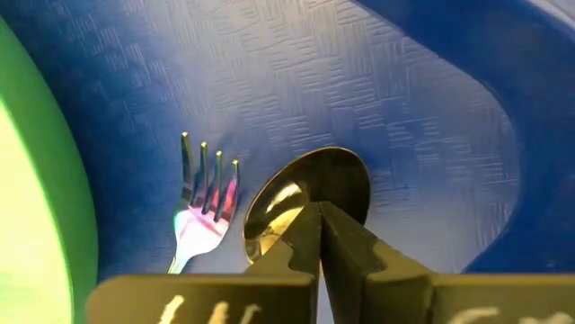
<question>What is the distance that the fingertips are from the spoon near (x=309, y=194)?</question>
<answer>The spoon near (x=309, y=194) is 0.9 centimeters away.</answer>
